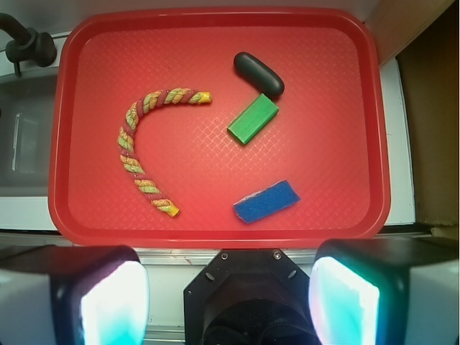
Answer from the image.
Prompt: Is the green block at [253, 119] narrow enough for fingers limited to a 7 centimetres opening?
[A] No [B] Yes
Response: B

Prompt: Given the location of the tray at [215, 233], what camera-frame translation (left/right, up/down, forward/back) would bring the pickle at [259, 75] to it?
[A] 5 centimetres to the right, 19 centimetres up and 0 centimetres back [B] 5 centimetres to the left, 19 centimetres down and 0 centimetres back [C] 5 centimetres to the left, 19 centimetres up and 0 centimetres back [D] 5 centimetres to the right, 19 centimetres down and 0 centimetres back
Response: B

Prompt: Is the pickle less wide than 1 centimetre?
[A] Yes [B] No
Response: B

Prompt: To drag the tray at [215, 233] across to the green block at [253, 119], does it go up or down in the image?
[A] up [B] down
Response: A

